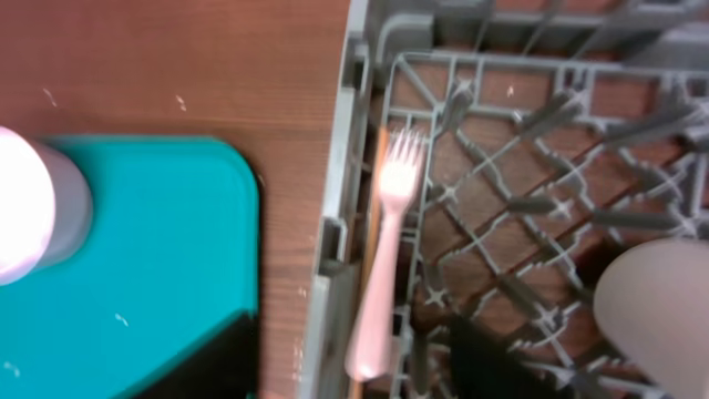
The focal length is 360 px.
Distance check: which is farther from the gripper's fingertips, the grey rack at pixel 650,37 or the fork at pixel 370,339? the grey rack
Vertically in the frame, which direction is the teal serving tray at pixel 112,314 from the grey rack at pixel 650,37: down or up? down
The grey rack at pixel 650,37 is fixed in place. Closer to the camera or farther from it: which way does the teal serving tray at pixel 112,314 have to go to reach it? closer
To get to the teal serving tray at pixel 112,314 in this view, which way must the grey rack at pixel 650,37 slide, left or right? left
